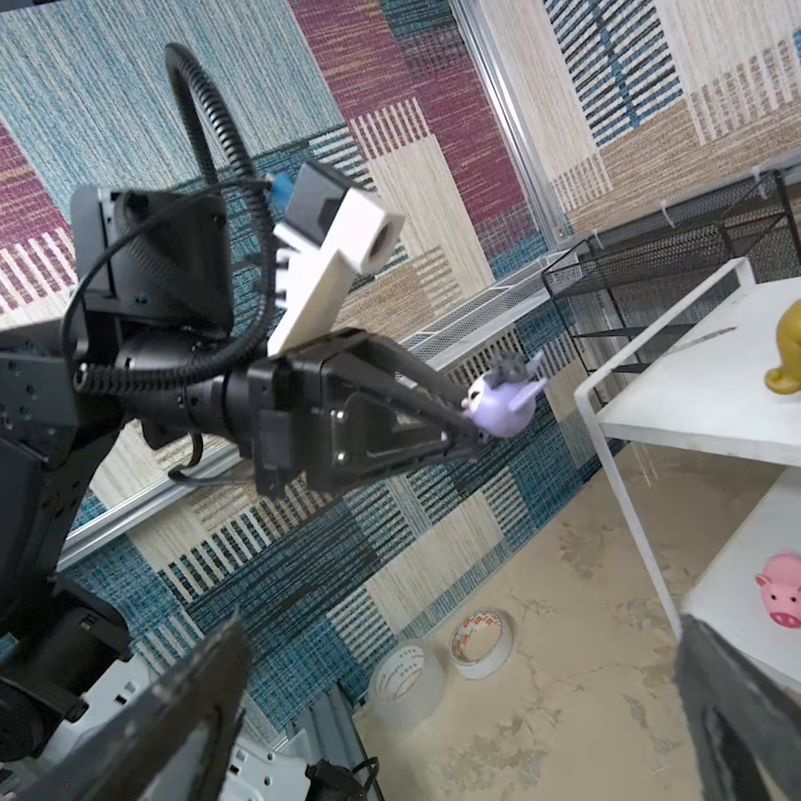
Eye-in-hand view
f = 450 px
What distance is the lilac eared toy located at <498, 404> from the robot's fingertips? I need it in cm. 13.5 cm
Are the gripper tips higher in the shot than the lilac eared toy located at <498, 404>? no
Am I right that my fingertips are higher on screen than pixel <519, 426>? no
